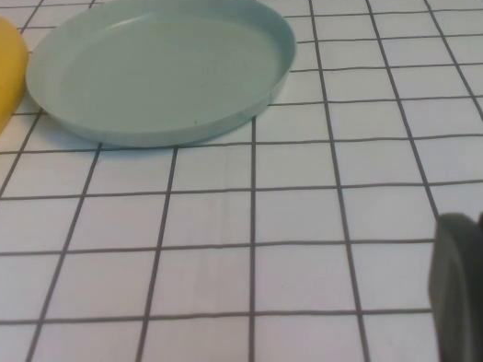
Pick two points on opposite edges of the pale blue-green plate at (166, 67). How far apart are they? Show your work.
Physical size ≈ 19.1 cm
Edges: (26, 73), (291, 63)
Size in pixels = √((291 − 26)² + (73 − 63)²) = 265 px
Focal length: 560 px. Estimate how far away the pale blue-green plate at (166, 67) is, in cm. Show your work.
Distance = focal length × physical size ÷ size in pixels = 560 × 19.1 ÷ 265 = 40.4 cm
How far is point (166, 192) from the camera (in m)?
0.33
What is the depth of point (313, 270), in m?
0.28
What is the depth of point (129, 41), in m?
0.46
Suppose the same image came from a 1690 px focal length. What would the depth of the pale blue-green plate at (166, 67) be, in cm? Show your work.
Distance = focal length × physical size ÷ size in pixels = 1690 × 19.1 ÷ 265 = 121.8 cm
